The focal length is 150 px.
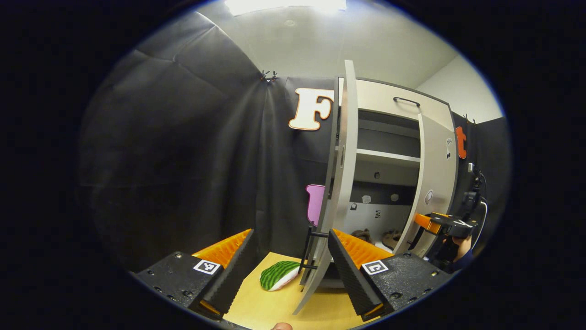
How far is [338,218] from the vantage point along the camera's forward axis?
7.46 inches

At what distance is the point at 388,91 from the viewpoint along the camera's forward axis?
0.388 meters

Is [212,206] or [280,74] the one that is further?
[280,74]

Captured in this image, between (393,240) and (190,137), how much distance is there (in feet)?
3.085

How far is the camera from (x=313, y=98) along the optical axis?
79.8 cm

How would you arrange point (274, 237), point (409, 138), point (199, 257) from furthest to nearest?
point (274, 237) > point (409, 138) > point (199, 257)

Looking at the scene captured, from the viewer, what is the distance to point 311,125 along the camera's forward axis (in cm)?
79.4

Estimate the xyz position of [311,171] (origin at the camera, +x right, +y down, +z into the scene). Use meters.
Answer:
(0.101, 0.031, 0.809)

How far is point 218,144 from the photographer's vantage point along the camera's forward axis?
0.515 m

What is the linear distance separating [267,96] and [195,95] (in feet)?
2.035

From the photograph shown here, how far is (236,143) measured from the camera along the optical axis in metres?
0.636

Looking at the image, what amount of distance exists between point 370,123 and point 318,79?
22.44 inches

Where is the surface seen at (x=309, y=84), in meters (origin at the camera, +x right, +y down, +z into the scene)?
(0.113, -0.626, 0.838)

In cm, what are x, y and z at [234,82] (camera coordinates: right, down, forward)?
(-26.7, -43.4, 52.5)

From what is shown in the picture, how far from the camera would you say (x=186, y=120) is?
34.1 cm

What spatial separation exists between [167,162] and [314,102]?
2.647 ft

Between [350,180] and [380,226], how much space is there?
2.391 ft

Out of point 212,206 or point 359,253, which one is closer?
point 359,253

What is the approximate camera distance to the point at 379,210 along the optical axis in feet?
2.192

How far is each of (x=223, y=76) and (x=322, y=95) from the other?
0.579 meters

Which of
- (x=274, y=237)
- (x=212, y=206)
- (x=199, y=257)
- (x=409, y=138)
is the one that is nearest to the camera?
(x=199, y=257)

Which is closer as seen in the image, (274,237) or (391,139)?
(391,139)

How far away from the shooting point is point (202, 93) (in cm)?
37.2
